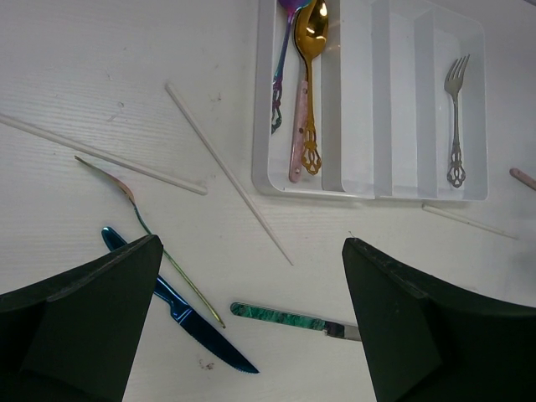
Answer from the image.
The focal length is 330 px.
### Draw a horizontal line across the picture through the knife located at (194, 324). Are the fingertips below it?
No.

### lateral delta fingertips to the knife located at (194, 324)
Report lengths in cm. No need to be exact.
Left: 6 cm.

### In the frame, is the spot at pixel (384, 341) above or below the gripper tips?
Below.

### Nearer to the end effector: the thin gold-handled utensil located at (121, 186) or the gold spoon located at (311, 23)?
The thin gold-handled utensil.

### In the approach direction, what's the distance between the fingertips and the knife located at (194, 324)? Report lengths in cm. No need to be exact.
3 cm.

